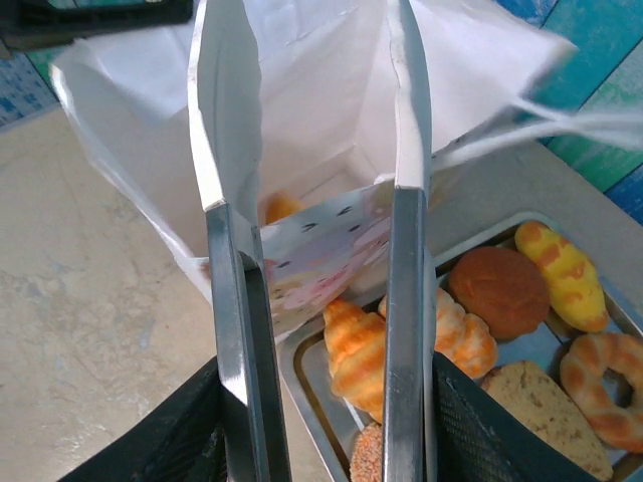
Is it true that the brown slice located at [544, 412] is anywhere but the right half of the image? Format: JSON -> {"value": "no"}
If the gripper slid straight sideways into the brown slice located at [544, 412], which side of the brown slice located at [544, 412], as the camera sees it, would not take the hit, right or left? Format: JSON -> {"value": "right"}
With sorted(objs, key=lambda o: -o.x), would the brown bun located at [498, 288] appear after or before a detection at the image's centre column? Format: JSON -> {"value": "before"}
